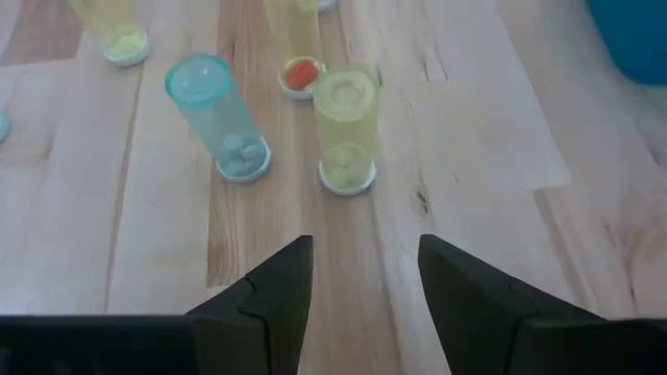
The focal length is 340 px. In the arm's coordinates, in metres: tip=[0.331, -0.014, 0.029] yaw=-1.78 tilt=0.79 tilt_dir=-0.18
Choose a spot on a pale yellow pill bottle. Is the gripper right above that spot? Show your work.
Pale yellow pill bottle: at (302, 34)
Spot straight below the gripper: (361, 272)
Error right in the image ≈ -0.026 m
Error up in the image ≈ 0.104 m
Image right, in the arm's axes = (cos(yaw), sin(yaw)) = (cos(-1.78), sin(-1.78)) = (-0.208, -0.978)
Image up, in the arm's axes = (-sin(yaw), cos(yaw)) = (0.978, -0.208)
Move = error right * image right + error up * image up = -0.026 * (-0.208, -0.978) + 0.104 * (0.978, -0.208) = (0.107, 0.004) m
Target = tip + move = (0.331, -0.014) + (0.107, 0.004) = (0.438, -0.010) m
Distance to move = sqrt(0.107^2 + 0.004^2) = 0.107 m
Lined up (within 0.02 m)? 0.107 >= 0.02, so no
